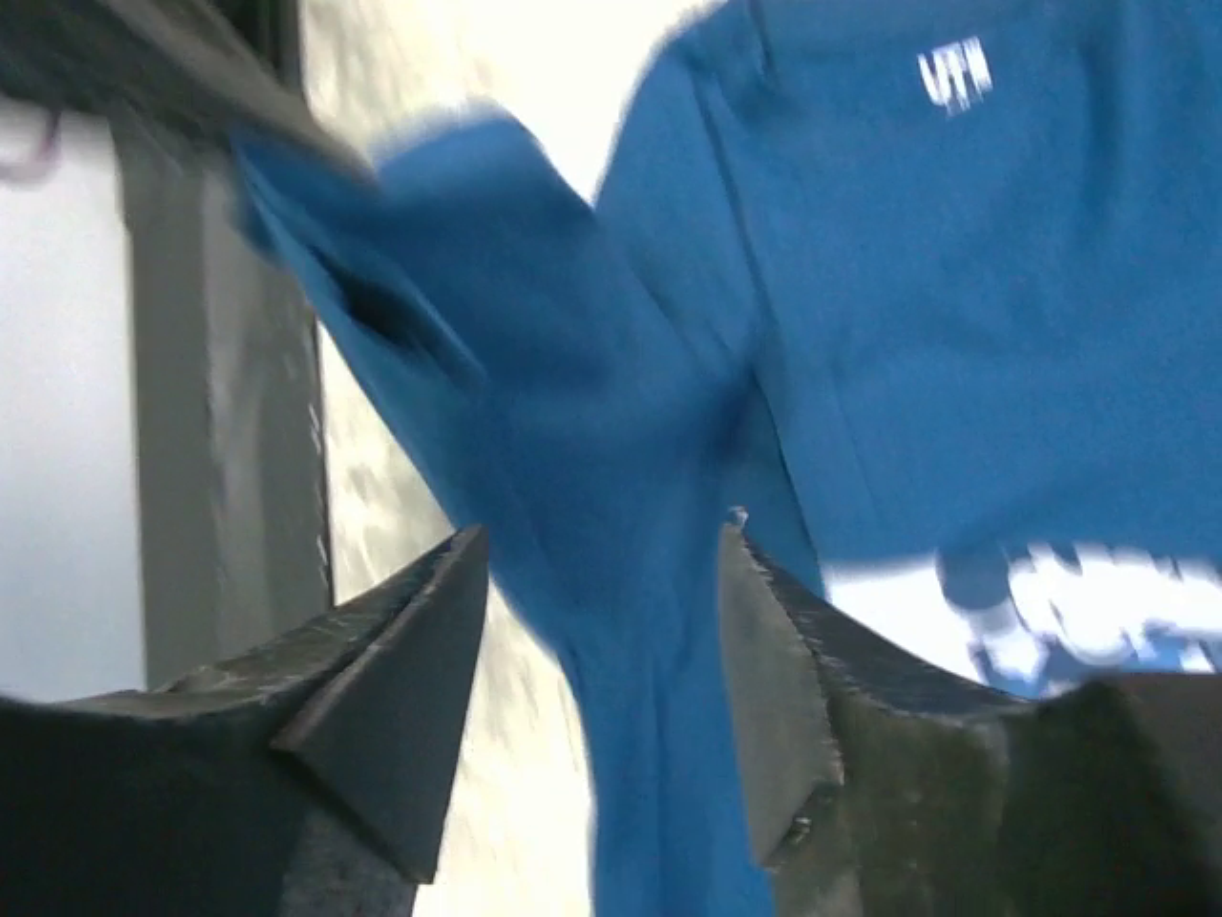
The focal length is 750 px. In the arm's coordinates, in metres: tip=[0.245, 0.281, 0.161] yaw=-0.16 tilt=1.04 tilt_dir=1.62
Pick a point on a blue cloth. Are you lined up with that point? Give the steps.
Blue cloth: at (881, 297)
Going straight down, the gripper lands at: (743, 549)
Offset right in the image ≈ 0.053 m
Offset up in the image ≈ 0.091 m
Image right, in the arm's axes = (cos(yaw), sin(yaw)) = (cos(-0.16), sin(-0.16)) = (0.987, -0.159)
Image up, in the arm's axes = (-sin(yaw), cos(yaw)) = (0.159, 0.987)
Move = offset right × image right + offset up × image up = 0.053 × (0.987, -0.159) + 0.091 × (0.159, 0.987) = (0.067, 0.081) m
New position = tip + move = (0.245, 0.281) + (0.067, 0.081) = (0.312, 0.362) m
Distance to move = √(0.067² + 0.081²) = 0.105 m
Lined up (within 0.02 m)? 0.105 ≥ 0.02, so no
